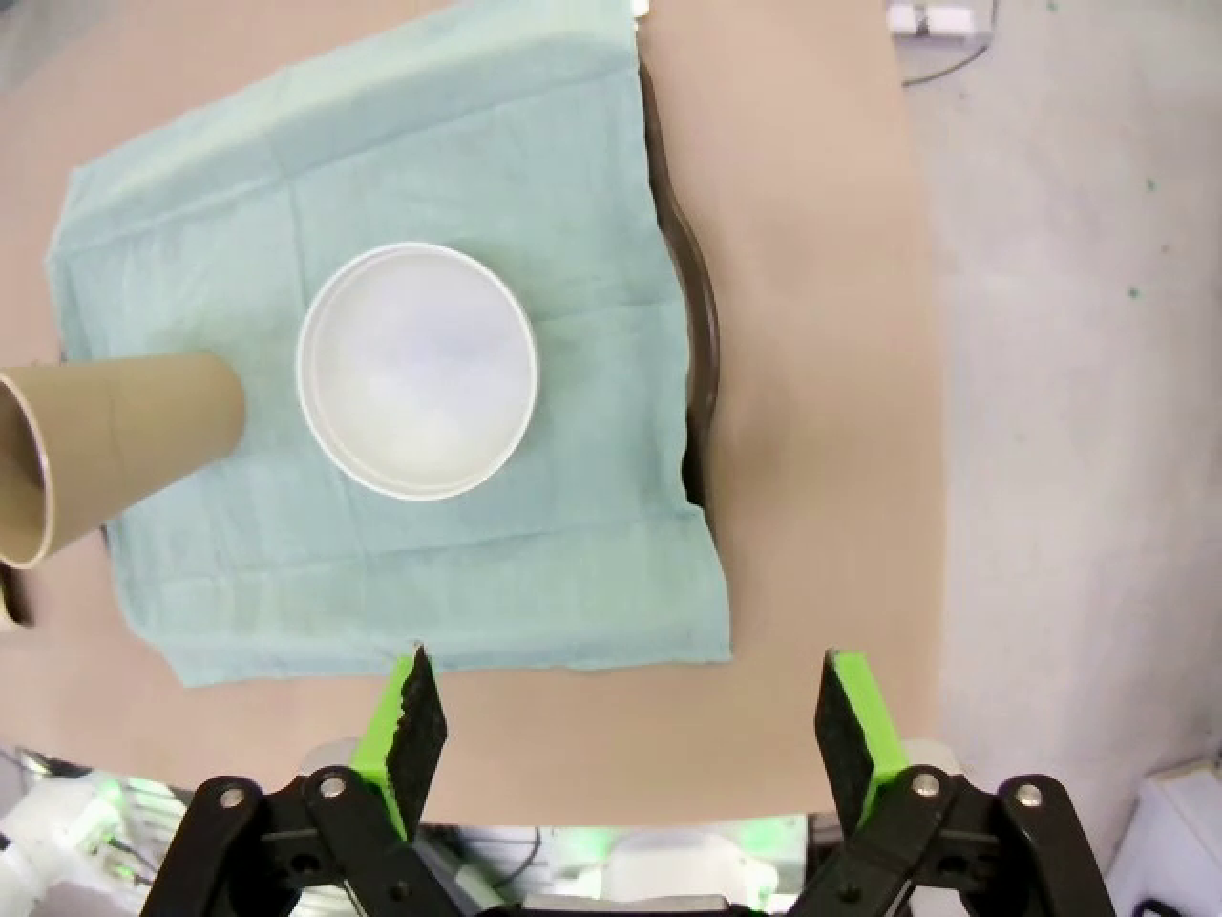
narrower than 8.1 cm, the white bowl? Yes or no?
No.
depth of the white bowl
33.1 cm.
